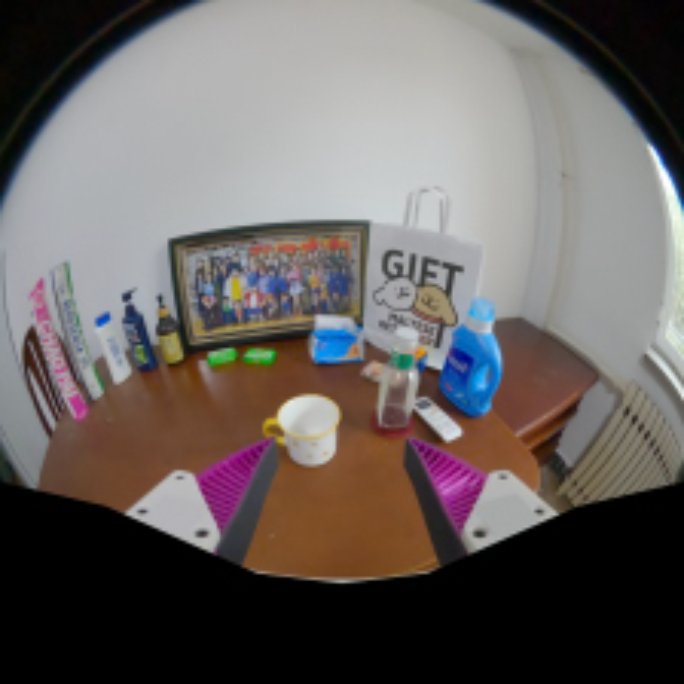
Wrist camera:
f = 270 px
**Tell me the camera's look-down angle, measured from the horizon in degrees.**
29°.

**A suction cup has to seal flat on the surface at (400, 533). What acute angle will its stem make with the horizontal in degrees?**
90°.

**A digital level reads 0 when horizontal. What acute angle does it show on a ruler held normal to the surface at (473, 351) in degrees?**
1°.

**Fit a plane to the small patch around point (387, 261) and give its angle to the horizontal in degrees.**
87°.

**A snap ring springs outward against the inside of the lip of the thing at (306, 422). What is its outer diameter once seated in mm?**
85 mm.

